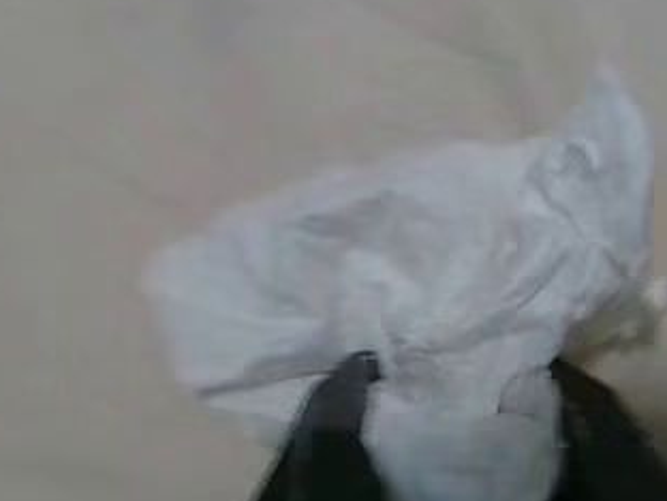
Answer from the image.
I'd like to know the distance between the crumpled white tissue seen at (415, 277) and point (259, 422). 1 inch
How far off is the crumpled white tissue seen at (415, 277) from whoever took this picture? 4 inches
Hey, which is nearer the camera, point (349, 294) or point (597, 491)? point (597, 491)
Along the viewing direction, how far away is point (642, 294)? 4 inches
